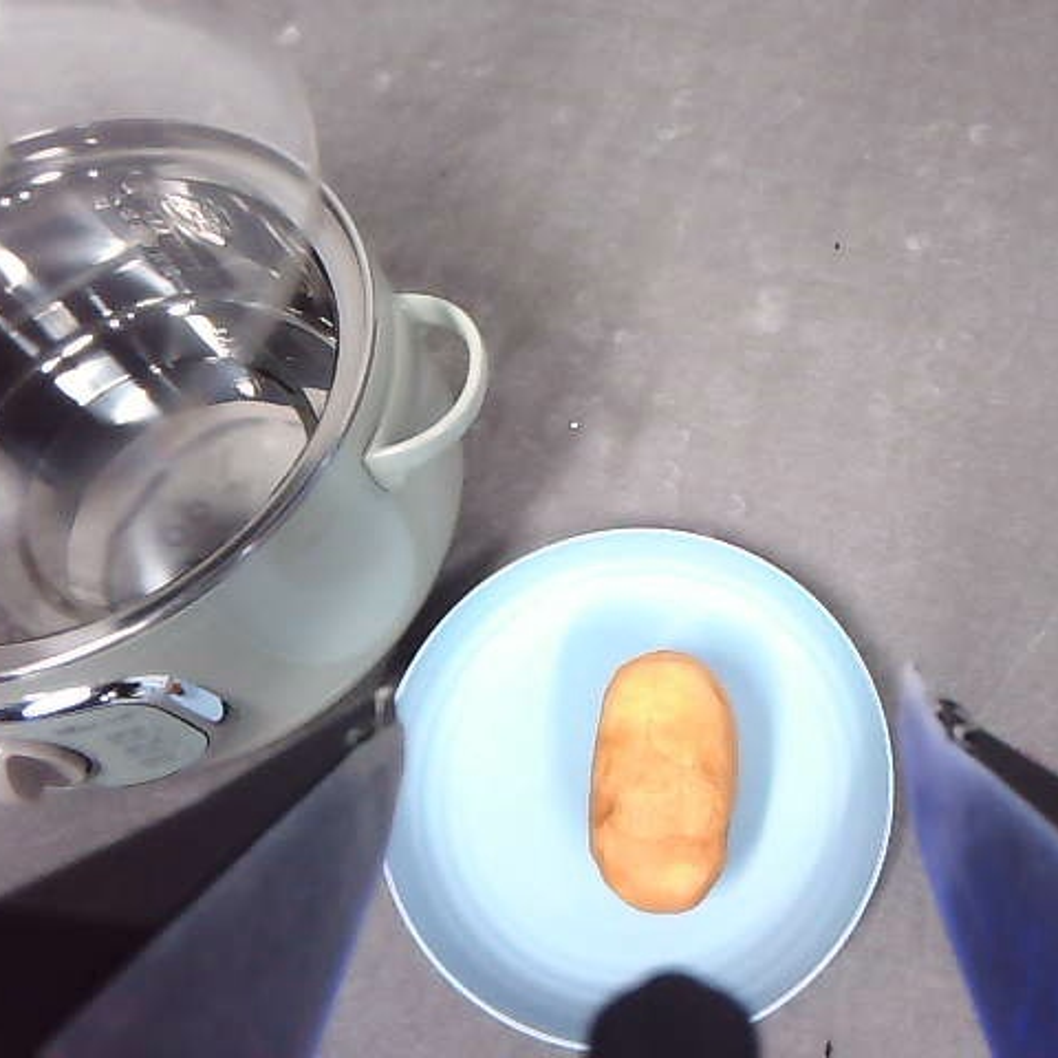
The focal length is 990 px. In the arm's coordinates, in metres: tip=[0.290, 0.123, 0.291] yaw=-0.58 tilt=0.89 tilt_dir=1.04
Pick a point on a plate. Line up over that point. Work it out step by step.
Plate: at (503, 898)
Spot straight below the gripper: (690, 960)
Gap right in the image ≈ -0.071 m
Gap up in the image ≈ 0.021 m
Image right, in the arm's axes = (cos(yaw), sin(yaw)) = (cos(-0.58), sin(-0.58)) = (0.836, -0.548)
Image up, in the arm's axes = (-sin(yaw), cos(yaw)) = (0.548, 0.836)
Move = gap right × image right + gap up × image up = -0.071 × (0.836, -0.548) + 0.021 × (0.548, 0.836) = (-0.048, 0.056) m
Target = tip + move = (0.290, 0.123) + (-0.048, 0.056) = (0.242, 0.179) m
Length of the move = √((-0.048)² + 0.056²) = 0.074 m
Lined up before the move (within 0.02 m)? 0.074 ≥ 0.02, so no
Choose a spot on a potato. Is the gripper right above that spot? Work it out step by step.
Potato: at (666, 739)
Spot straight below the gripper: (690, 960)
Gap right in the image ≈ -0.007 m
Gap up in the image ≈ 0.066 m
Image right, in the arm's axes = (cos(yaw), sin(yaw)) = (cos(-0.58), sin(-0.58)) = (0.836, -0.548)
Image up, in the arm's axes = (-sin(yaw), cos(yaw)) = (0.548, 0.836)
Move = gap right × image right + gap up × image up = -0.007 × (0.836, -0.548) + 0.066 × (0.548, 0.836) = (0.030, 0.059) m
Target = tip + move = (0.290, 0.123) + (0.030, 0.059) = (0.320, 0.182) m
Length of the move = √(0.030² + 0.059²) = 0.066 m
Lined up (within 0.02 m)? 0.066 ≥ 0.02, so no
